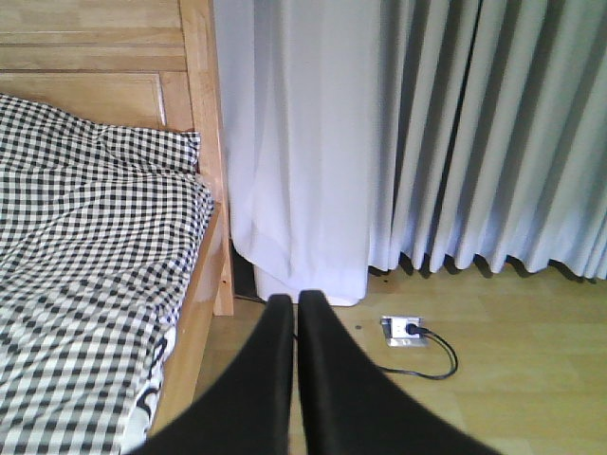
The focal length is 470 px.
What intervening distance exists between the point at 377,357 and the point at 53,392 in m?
0.957

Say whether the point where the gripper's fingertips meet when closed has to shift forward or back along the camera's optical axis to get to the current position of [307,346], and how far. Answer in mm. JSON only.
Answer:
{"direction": "back", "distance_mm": 24}

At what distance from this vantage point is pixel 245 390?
0.248 feet

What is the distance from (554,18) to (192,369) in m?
1.232

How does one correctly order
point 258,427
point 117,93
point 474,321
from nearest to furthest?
1. point 258,427
2. point 117,93
3. point 474,321

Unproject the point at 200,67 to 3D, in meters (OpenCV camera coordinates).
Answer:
(-0.211, -0.320, 1.071)

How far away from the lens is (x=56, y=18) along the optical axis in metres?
1.028

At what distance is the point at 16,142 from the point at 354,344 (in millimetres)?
1080

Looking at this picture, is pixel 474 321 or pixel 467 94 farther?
pixel 474 321

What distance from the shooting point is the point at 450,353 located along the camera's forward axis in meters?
1.333

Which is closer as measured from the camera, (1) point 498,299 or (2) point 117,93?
(2) point 117,93

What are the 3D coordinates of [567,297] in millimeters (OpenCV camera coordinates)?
(889, 289, 1543)

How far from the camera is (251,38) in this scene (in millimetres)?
1178

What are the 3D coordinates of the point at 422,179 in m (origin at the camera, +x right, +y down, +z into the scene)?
(0.399, -0.089, 1.461)

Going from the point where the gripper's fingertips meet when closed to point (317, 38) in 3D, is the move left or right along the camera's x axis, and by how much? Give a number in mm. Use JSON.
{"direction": "right", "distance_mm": 57}

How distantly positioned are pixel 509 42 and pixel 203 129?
835 millimetres

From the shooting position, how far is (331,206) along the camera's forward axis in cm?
131.5

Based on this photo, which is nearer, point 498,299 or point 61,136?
point 61,136

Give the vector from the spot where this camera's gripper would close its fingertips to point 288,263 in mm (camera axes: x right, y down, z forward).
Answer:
(-14, 127, 1221)

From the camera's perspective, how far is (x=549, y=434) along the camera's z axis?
1.116 m

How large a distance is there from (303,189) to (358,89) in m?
0.296

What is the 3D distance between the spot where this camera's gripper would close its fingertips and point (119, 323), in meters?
0.572

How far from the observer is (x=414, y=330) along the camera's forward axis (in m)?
1.369

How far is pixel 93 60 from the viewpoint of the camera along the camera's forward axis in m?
1.071

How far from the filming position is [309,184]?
4.188 ft

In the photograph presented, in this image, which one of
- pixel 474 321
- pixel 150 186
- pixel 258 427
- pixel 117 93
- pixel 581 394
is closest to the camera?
pixel 258 427

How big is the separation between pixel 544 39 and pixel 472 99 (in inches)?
9.52
